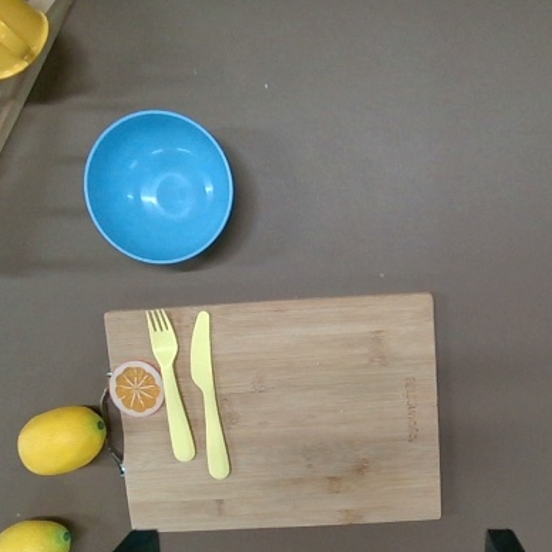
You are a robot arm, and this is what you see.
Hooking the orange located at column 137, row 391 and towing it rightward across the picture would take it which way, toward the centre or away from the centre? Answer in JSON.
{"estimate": "toward the centre"}
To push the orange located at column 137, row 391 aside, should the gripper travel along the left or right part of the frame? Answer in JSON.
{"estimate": "left"}
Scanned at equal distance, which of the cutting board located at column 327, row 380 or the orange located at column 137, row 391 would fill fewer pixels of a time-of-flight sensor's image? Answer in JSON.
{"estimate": "the orange"}
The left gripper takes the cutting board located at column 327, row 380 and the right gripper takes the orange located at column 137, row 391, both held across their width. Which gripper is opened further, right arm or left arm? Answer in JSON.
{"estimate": "left arm"}
